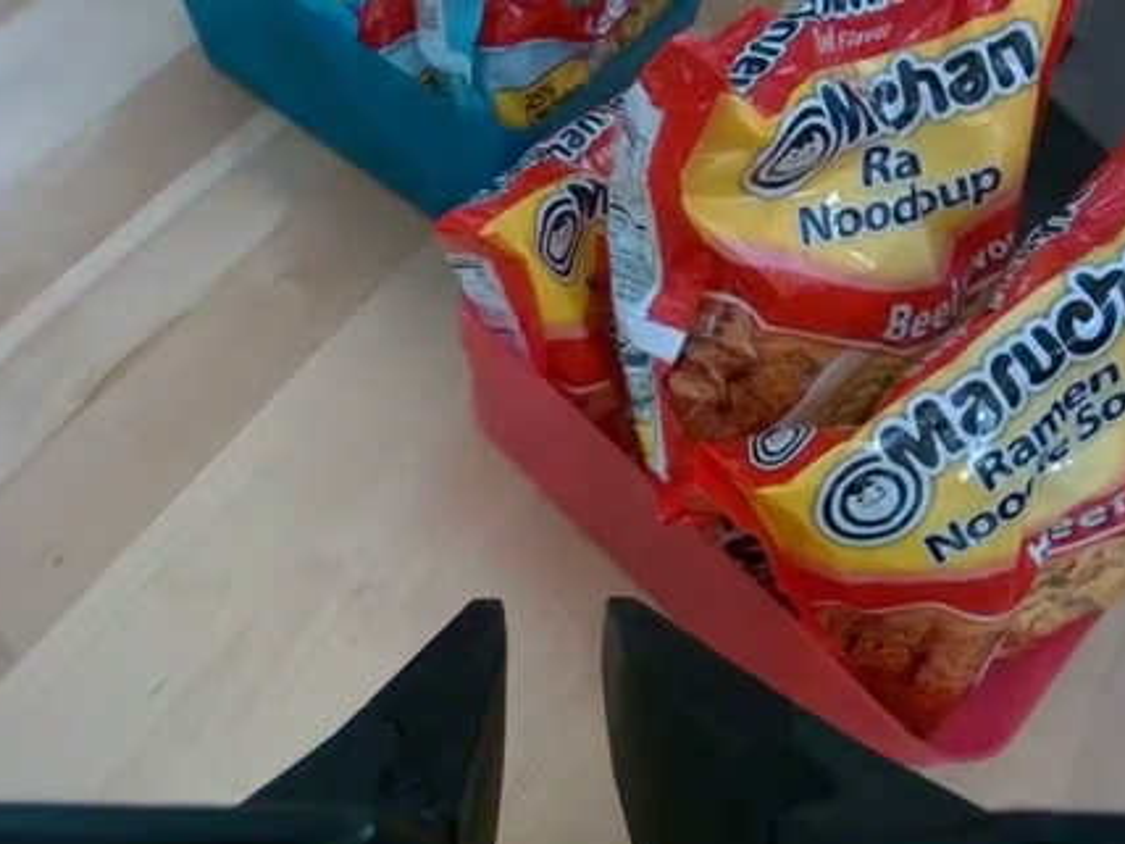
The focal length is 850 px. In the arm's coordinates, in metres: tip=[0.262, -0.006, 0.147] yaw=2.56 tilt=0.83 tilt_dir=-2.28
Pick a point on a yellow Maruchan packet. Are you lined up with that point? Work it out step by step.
Yellow Maruchan packet: pixel (1050, 464)
Going straight down, the gripper lands at: (435, 788)
Gap right in the image ≈ 0.120 m
Gap up in the image ≈ 0.051 m
Image right, in the arm's axes = (cos(yaw), sin(yaw)) = (cos(2.56), sin(2.56)) = (-0.836, 0.549)
Image up, in the arm's axes = (-sin(yaw), cos(yaw)) = (-0.549, -0.836)
Move = gap right · image right + gap up · image up = 0.120 · (-0.836, 0.549) + 0.051 · (-0.549, -0.836) = (-0.128, 0.023) m
New position = tip + move = (0.262, -0.006) + (-0.128, 0.023) = (0.134, 0.017) m
Length of the move = √((-0.128)² + 0.023²) = 0.130 m
Lined up (within 0.02 m)? 0.130 ≥ 0.02, so no
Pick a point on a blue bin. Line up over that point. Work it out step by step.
Blue bin: pixel (429, 145)
Going straight down, the gripper lands at: (435, 788)
Gap right in the image ≈ -0.009 m
Gap up in the image ≈ 0.206 m
Image right, in the arm's axes = (cos(yaw), sin(yaw)) = (cos(2.56), sin(2.56)) = (-0.836, 0.549)
Image up, in the arm's axes = (-sin(yaw), cos(yaw)) = (-0.549, -0.836)
Move = gap right · image right + gap up · image up = -0.009 · (-0.836, 0.549) + 0.206 · (-0.549, -0.836) = (-0.106, -0.177) m
New position = tip + move = (0.262, -0.006) + (-0.106, -0.177) = (0.156, -0.183) m
Length of the move = √((-0.106)² + (-0.177)²) = 0.206 m
Lined up before the move (within 0.02 m)? 0.206 ≥ 0.02, so no
